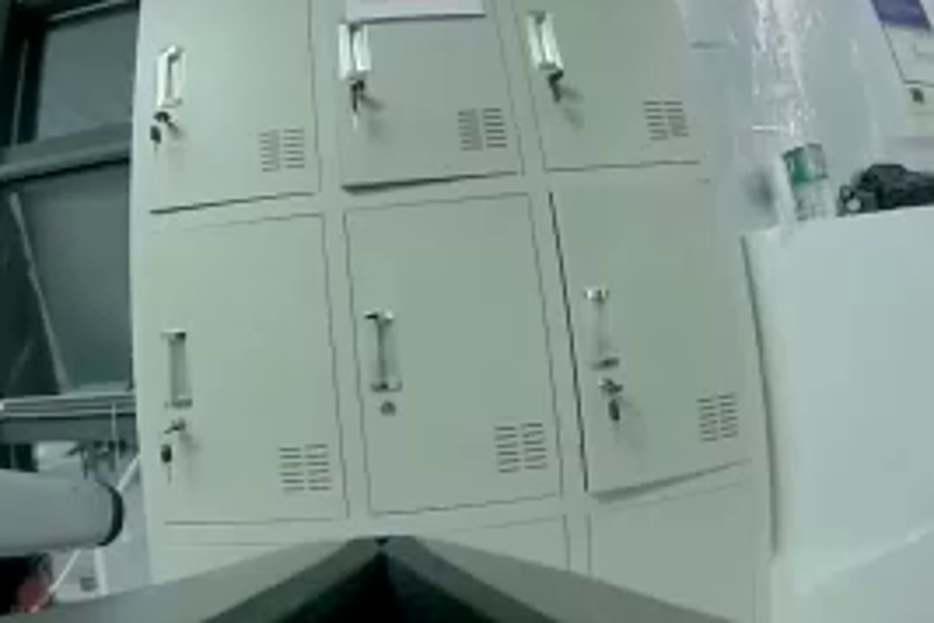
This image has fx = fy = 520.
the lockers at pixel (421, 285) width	26 cm.
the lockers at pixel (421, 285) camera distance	71 cm.
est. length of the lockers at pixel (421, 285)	42 cm.
